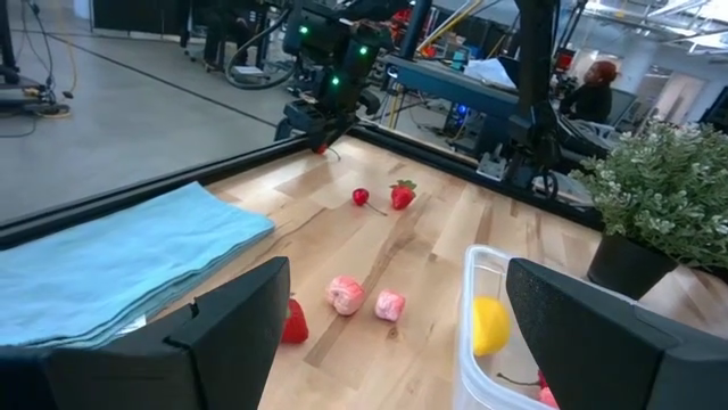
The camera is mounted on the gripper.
How far forward must the end effector still travel before its fingertips draw level with the container located at (469, 331) (meters)? 0.106 m
How far apart sideways are the gripper tips and the container located at (469, 331), and in what direction (meters)? Right 0.057 m
in the cam frame, jaws up or down toward the container located at (469, 331) Down
